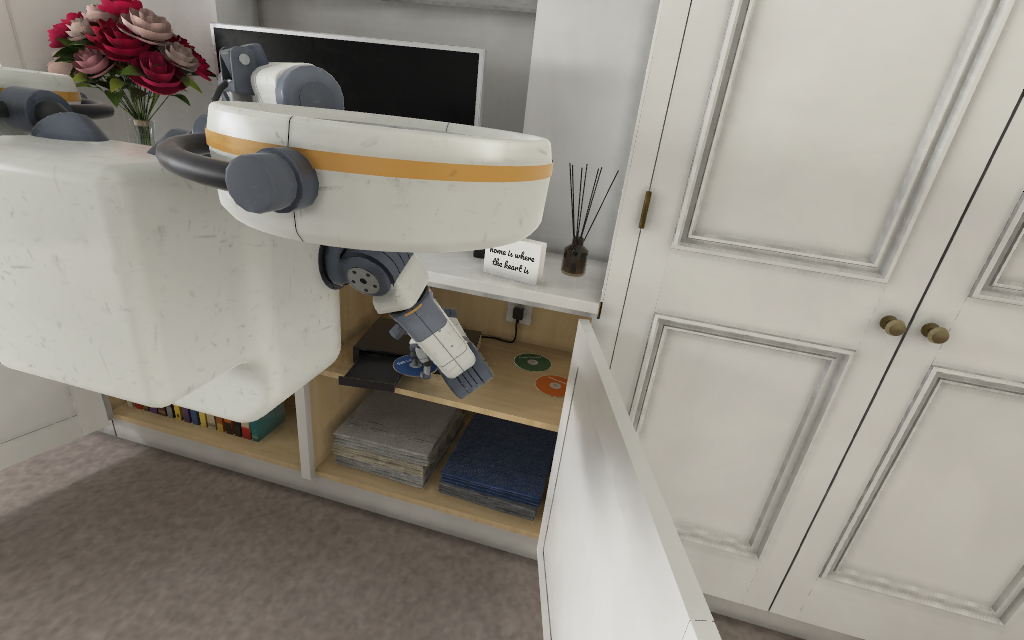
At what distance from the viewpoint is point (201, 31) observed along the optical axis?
132.0cm

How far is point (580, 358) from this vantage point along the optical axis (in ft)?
3.101

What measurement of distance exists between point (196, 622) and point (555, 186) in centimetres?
135.8

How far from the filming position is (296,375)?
2.119 ft

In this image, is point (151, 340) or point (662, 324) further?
point (662, 324)

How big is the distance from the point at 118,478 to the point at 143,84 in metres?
1.148

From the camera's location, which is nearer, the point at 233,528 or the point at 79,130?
the point at 79,130

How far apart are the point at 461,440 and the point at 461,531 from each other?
0.265 meters

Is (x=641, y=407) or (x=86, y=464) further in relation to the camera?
(x=86, y=464)

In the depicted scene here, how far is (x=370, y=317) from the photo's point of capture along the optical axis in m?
1.584

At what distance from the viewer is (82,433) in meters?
1.463

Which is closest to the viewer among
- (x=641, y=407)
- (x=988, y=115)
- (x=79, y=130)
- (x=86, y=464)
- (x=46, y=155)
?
(x=46, y=155)

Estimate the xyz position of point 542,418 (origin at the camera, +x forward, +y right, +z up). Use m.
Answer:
(1.209, 0.078, -0.253)

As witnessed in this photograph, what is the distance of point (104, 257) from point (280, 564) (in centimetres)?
112.2

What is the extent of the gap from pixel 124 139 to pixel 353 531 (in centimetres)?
137.9

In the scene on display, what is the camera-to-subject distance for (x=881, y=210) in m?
0.816

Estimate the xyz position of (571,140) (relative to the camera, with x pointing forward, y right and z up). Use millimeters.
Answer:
(1190, 150, 454)

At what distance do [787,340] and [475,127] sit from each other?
743 mm

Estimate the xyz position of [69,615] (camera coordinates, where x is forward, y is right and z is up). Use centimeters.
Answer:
(107.3, -100.9, -67.4)

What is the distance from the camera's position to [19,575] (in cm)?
114.3

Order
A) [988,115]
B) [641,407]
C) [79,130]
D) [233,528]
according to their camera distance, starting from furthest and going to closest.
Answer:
[233,528]
[641,407]
[988,115]
[79,130]

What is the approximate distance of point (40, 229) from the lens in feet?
1.361

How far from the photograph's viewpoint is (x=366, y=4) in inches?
52.73
